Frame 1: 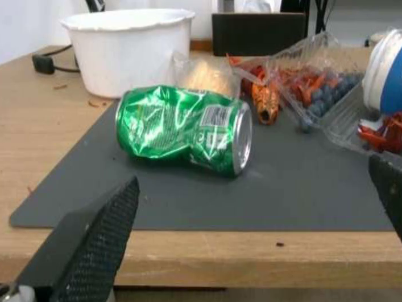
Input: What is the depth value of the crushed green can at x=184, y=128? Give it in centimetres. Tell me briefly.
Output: Estimated at 29.2 centimeters.
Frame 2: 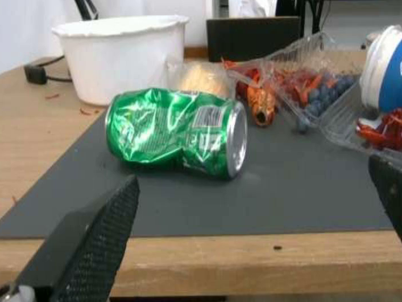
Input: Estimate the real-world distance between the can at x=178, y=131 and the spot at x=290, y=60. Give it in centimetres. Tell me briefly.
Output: Close to 21.8 centimeters.
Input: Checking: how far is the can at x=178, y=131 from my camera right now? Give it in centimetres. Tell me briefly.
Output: 28.0 centimeters, roughly.
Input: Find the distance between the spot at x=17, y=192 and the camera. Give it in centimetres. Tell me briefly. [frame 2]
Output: Estimated at 29.1 centimeters.
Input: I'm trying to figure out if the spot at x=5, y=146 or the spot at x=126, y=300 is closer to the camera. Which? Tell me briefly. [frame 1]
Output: The spot at x=5, y=146, by the look of it.
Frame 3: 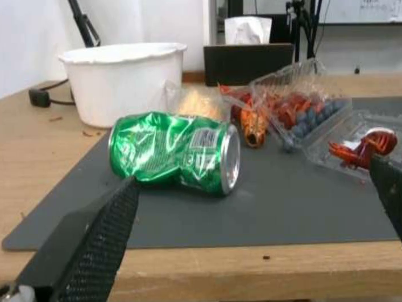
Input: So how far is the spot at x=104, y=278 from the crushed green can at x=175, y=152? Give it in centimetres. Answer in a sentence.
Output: It's about 21.3 centimeters.
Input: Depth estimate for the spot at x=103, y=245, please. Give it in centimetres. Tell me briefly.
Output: Around 9.2 centimeters.
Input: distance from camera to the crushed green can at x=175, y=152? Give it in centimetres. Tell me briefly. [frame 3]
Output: Maybe 30.3 centimeters.
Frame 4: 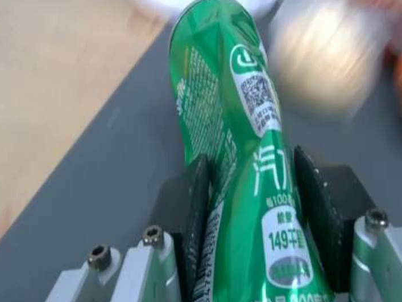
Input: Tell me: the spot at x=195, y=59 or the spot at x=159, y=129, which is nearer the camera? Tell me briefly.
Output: Looks like the spot at x=195, y=59.
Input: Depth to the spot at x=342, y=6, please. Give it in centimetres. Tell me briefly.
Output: Maybe 20.6 centimeters.
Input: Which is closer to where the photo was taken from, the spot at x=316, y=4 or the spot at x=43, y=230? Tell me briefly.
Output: the spot at x=43, y=230
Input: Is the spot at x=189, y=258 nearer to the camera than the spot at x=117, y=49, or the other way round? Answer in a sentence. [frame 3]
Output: That's the spot at x=189, y=258.
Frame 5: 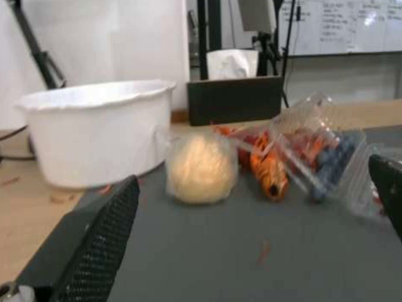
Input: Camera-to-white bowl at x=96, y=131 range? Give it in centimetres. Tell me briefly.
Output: 35.8 centimeters from the camera.
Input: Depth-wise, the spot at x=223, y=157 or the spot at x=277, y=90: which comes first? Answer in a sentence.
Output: The spot at x=223, y=157 is closer.
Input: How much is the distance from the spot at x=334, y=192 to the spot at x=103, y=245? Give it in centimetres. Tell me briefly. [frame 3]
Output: 25.6 centimeters
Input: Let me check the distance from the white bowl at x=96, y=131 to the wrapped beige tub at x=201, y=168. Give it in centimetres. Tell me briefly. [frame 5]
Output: Close to 14.1 centimeters.
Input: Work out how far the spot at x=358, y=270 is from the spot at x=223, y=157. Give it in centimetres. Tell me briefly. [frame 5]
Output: roughly 16.9 centimeters
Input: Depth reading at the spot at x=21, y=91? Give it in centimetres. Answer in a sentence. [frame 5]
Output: I'd estimate 72.8 centimeters.
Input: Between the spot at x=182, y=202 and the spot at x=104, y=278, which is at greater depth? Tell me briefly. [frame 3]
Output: the spot at x=182, y=202
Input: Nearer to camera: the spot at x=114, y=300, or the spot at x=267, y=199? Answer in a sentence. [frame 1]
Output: I'd say the spot at x=267, y=199.
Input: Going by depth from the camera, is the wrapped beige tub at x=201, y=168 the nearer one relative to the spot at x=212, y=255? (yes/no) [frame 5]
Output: no
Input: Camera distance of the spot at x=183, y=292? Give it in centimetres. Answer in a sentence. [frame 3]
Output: It's roughly 21.7 centimeters from the lens.
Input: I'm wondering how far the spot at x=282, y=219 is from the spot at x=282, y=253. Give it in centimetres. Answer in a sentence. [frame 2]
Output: They're about 3.0 centimeters apart.
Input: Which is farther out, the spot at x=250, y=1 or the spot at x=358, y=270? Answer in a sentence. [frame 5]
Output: The spot at x=250, y=1 is the farther one.
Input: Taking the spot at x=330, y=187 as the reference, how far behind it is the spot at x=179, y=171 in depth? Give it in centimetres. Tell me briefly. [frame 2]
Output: Around 4.2 centimeters, I think.
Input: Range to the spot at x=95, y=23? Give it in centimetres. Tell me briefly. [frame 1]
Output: Roughly 56.3 centimeters from the viewpoint.
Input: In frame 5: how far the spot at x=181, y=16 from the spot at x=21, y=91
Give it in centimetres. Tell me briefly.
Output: Best guess: 42.2 centimeters.
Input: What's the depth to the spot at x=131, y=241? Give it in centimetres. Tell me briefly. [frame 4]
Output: 15.4 centimeters or so.
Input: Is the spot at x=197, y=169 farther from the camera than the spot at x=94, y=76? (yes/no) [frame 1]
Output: no
